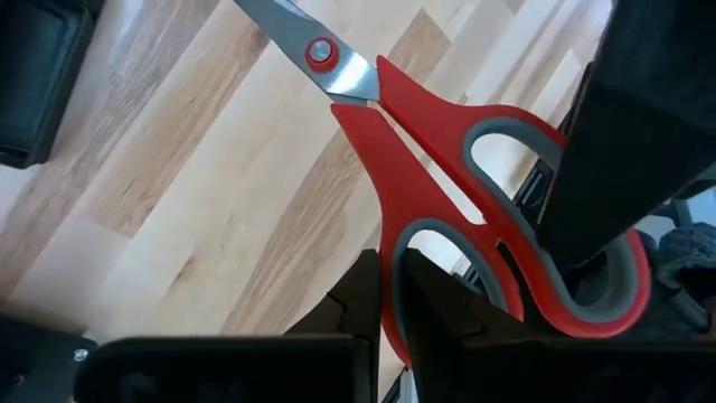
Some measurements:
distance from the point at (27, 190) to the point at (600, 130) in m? 0.324 m
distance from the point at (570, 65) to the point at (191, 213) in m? 0.448 m
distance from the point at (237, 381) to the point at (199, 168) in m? 0.281 m
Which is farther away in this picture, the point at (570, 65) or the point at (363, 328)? the point at (570, 65)
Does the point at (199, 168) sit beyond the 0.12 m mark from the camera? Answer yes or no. yes
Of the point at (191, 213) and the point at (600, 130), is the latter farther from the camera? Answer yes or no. no
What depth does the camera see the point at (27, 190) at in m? 0.244 m
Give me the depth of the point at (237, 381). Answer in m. 0.035 m
